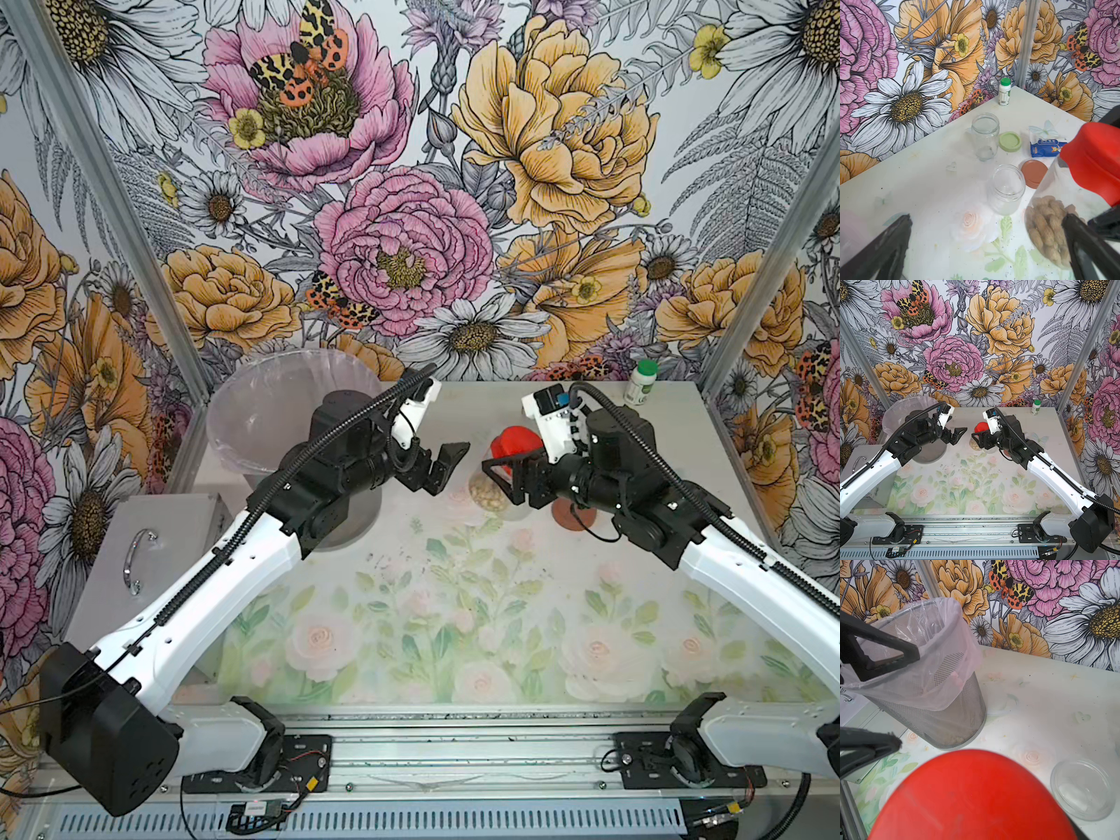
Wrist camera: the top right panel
Question: Find the distance between the blue packet at column 1046, row 147 and the spot at pixel column 1071, row 150. I need it in centimetres. Reply in plain English.
Answer: The blue packet at column 1046, row 147 and the spot at pixel column 1071, row 150 are 41 cm apart.

Question: In terms of depth, which comes first from the camera: the spot at pixel column 1106, row 210 or the blue packet at column 1046, row 147? Reply in plain English.
Answer: Depth-wise, of the spot at pixel column 1106, row 210 and the blue packet at column 1046, row 147, the nearer is the spot at pixel column 1106, row 210.

Question: Please report the distance between the lens and the spot at pixel column 932, row 210. I need it in centimetres. Reply in plain English.
Answer: The spot at pixel column 932, row 210 is at a depth of 42 cm.

Question: Estimate the camera's range to the spot at pixel column 1088, row 197. I need it in centimetres. Reply in plain English.
Answer: The depth of the spot at pixel column 1088, row 197 is 11 cm.

Question: What's the camera's distance to the spot at pixel column 1098, row 171? I need it in centimetres. Reply in plain English.
Answer: The spot at pixel column 1098, row 171 is at a depth of 10 cm.

Question: What is the distance between the camera and the spot at pixel column 882, row 78? I need it in centimetres. Reply in plain English.
Answer: From where the picture was taken, the spot at pixel column 882, row 78 is about 41 cm away.

